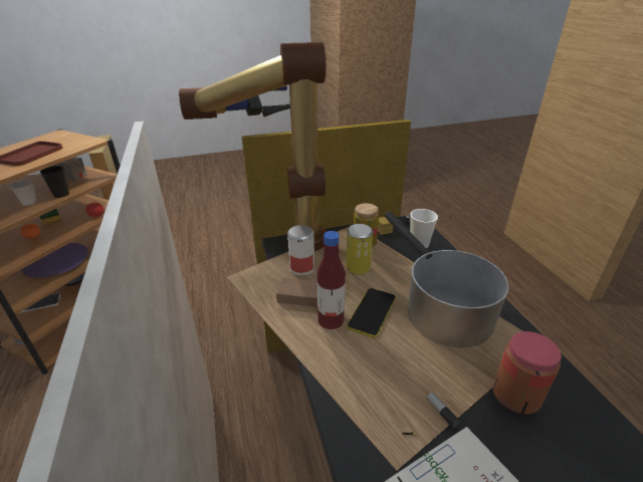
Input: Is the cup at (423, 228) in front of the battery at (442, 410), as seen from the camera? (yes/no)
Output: No
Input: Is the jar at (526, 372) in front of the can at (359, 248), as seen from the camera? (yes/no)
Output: Yes
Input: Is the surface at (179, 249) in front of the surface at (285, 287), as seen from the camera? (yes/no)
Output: No
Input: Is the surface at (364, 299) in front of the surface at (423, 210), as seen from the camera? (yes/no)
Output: Yes
